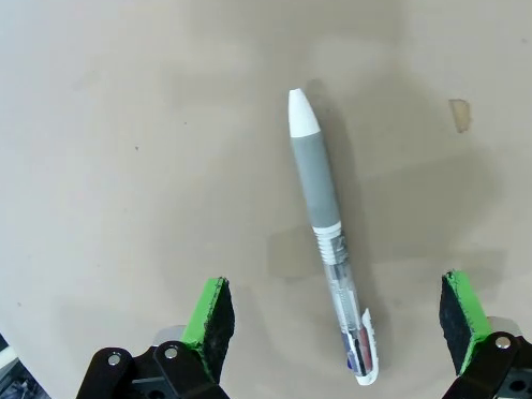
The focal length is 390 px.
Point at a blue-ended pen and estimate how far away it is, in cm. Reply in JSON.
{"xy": [308, 146], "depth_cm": 13.6}
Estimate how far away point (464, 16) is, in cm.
12.2
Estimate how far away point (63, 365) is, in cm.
22.4
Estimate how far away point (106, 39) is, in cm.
13.8
